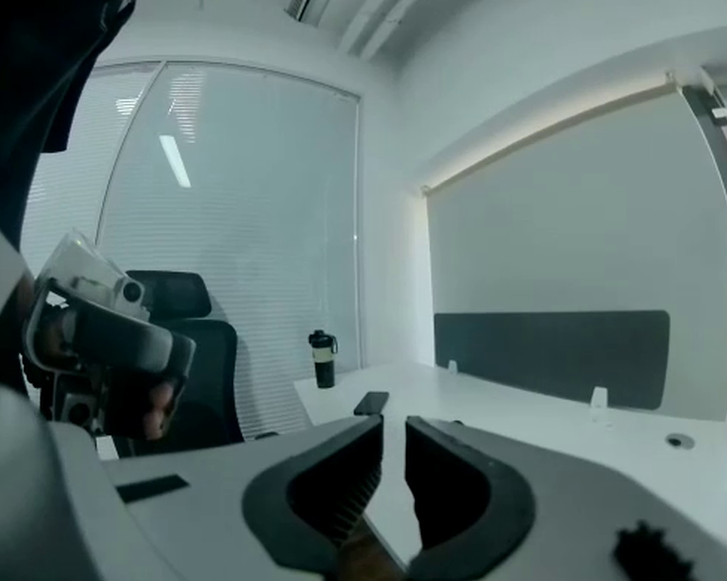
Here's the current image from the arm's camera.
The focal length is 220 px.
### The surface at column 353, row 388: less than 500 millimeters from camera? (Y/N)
N

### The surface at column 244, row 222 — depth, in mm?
915 millimeters

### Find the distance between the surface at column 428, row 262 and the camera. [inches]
48.9 inches

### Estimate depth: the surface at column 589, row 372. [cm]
38.2 centimeters

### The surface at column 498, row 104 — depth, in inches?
25.7 inches

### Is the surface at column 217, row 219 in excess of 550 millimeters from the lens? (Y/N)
Y

